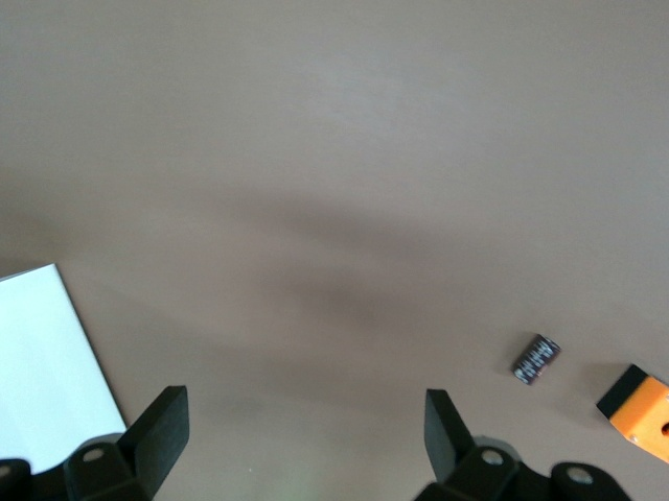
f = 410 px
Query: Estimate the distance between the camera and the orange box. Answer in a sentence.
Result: The depth at the orange box is 49.2 cm.
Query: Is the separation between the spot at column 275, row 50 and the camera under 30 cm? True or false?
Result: false
